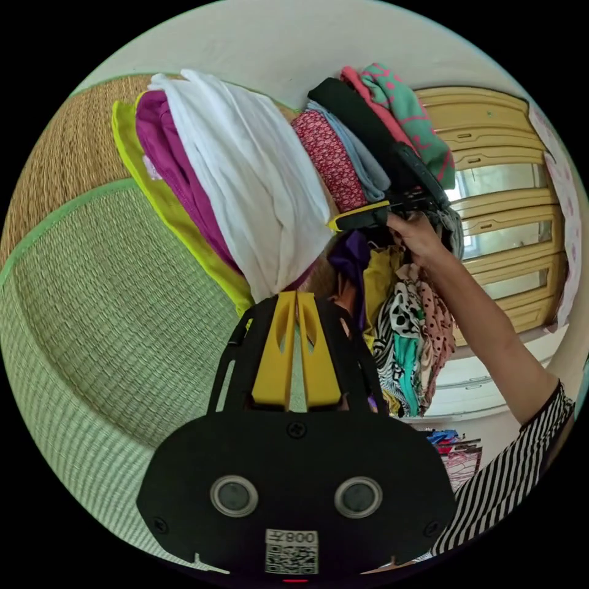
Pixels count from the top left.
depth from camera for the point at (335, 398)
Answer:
0.062m
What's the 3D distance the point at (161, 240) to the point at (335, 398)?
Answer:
0.220m
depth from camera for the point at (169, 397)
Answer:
0.136m
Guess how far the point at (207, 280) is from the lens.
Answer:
0.195m
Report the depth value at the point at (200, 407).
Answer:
0.161m
